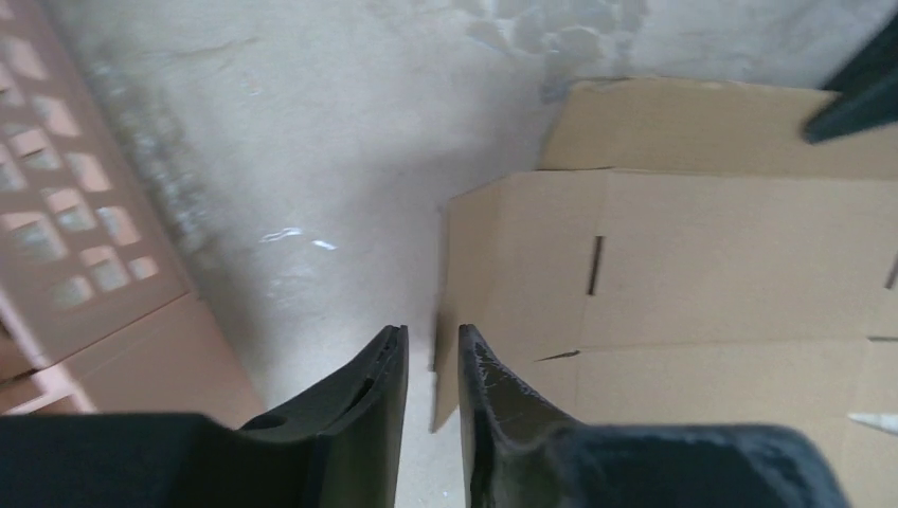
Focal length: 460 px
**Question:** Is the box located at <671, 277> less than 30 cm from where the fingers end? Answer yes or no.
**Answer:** yes

